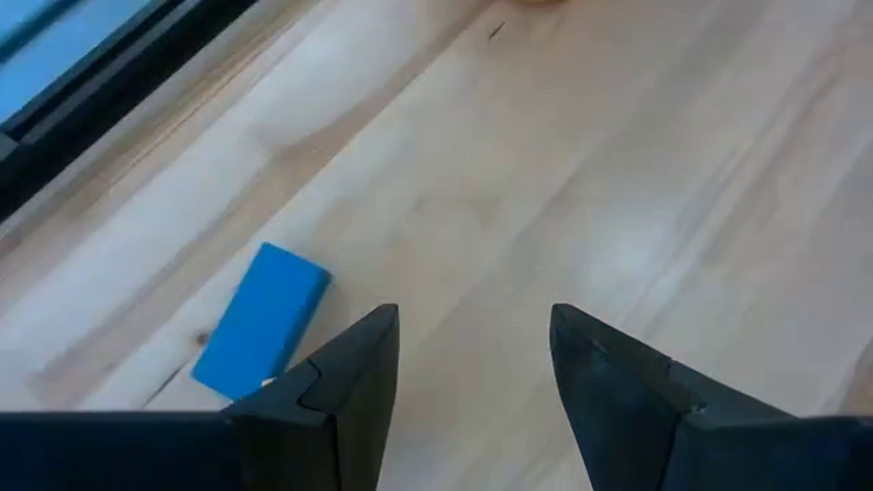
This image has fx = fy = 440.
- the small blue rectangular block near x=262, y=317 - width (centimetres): 3
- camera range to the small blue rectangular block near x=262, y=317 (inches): 7
